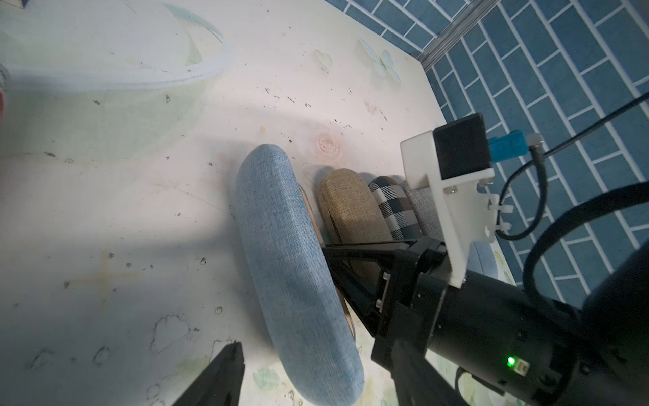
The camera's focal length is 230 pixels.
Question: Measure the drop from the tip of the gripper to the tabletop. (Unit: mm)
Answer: To bring its tips level with the tabletop, the hand must descend 96 millimetres.

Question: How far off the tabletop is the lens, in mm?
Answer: The camera is 186 millimetres above the tabletop.

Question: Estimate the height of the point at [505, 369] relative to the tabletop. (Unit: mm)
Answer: Measured up from the tabletop, the point at [505, 369] is at 125 millimetres.

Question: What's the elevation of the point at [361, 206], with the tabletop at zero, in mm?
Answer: Measured up from the tabletop, the point at [361, 206] is at 37 millimetres.

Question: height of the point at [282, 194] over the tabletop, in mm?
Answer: Relative to the tabletop, the height of the point at [282, 194] is 71 millimetres.

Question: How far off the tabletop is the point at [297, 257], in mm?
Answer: Measured up from the tabletop, the point at [297, 257] is at 72 millimetres.

